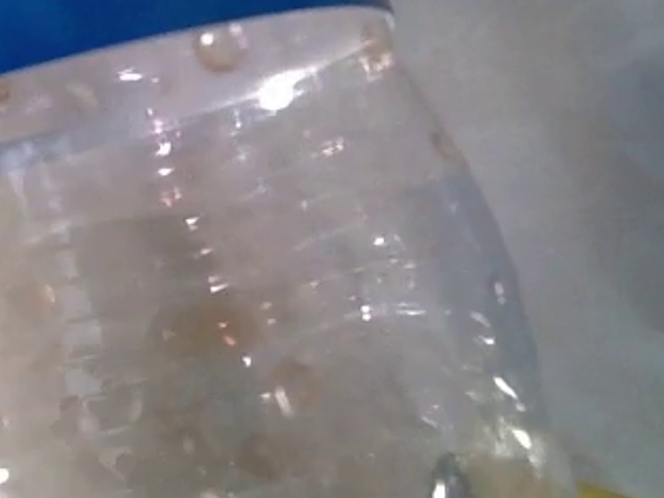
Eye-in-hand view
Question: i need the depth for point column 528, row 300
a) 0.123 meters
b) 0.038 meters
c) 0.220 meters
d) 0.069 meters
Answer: a) 0.123 meters

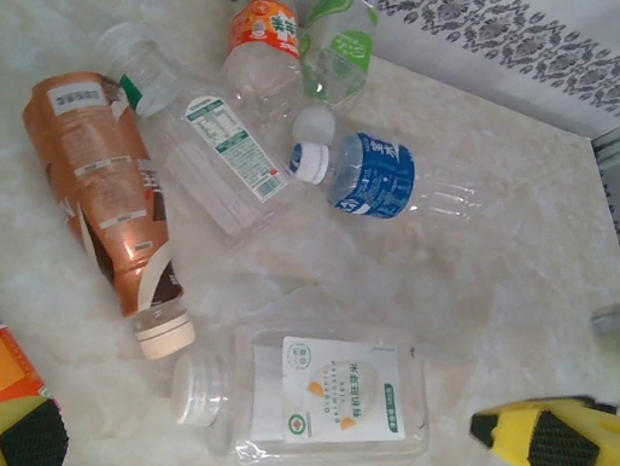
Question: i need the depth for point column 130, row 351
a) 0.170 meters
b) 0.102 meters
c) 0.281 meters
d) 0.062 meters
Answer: c) 0.281 meters

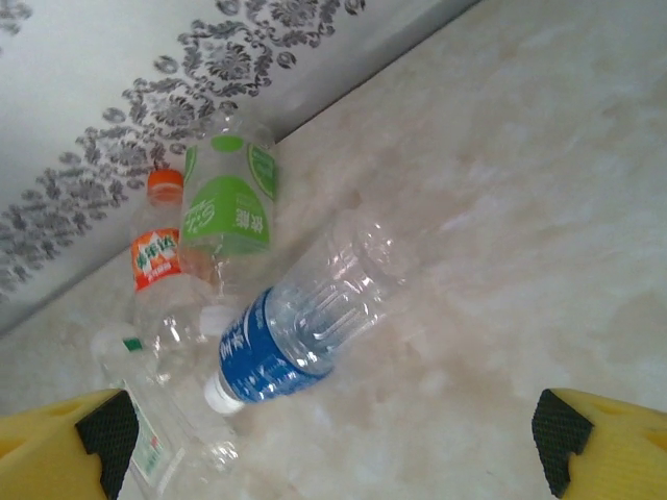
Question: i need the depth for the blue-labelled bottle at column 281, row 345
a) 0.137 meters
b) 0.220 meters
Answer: b) 0.220 meters

